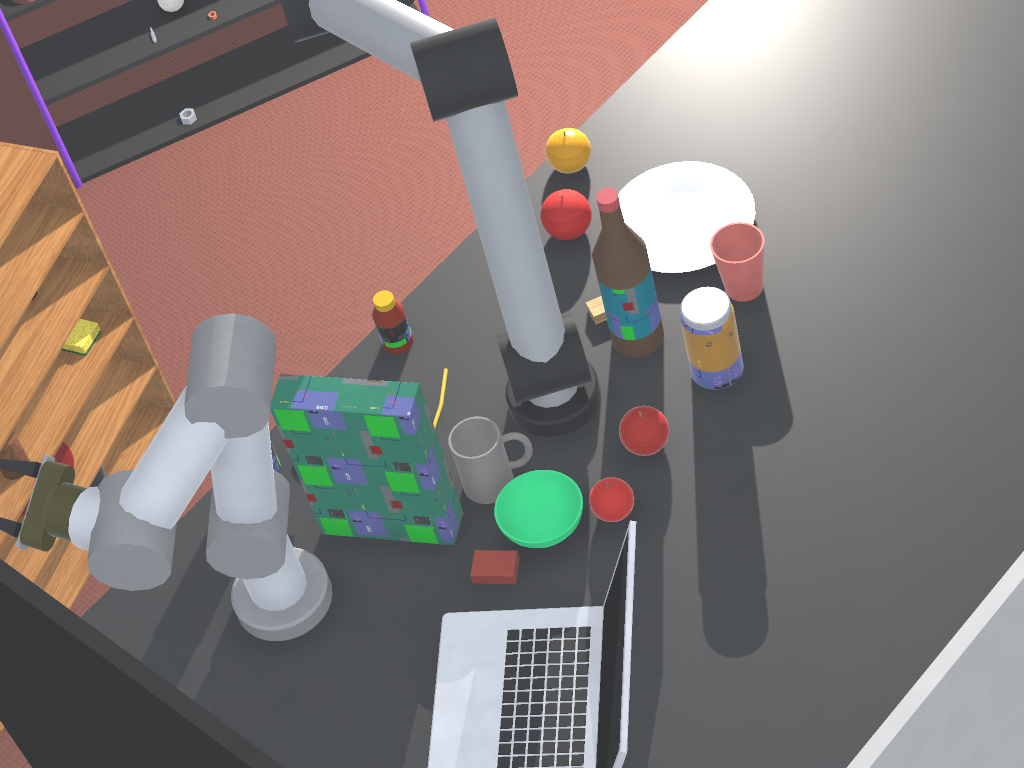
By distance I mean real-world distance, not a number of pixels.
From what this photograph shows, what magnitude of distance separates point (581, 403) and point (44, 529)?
0.783 m

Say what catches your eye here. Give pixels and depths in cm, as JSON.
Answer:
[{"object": "block", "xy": [596, 310], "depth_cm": 347.7}, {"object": "laptop", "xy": [537, 683], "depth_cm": 311.1}]

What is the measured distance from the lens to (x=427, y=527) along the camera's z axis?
3264 millimetres

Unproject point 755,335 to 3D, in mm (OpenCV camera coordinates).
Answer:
(347, -69, 3419)

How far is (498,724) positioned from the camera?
121.43 inches

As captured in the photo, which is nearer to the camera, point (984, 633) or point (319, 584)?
point (984, 633)

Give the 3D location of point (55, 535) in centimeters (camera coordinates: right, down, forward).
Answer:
(-57.0, 18.9, 299.8)

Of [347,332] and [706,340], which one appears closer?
[706,340]

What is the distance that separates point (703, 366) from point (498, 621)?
18.33 inches

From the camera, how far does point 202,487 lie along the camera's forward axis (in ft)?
15.215

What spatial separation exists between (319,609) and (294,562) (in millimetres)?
80

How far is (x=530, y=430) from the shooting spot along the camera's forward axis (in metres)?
3.372

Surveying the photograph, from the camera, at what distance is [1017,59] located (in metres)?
3.660

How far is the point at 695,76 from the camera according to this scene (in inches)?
148.12

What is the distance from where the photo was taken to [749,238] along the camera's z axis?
135.33 inches

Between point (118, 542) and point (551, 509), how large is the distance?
2.156 feet

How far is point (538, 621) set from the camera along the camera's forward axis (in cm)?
317.1

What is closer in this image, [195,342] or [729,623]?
[195,342]
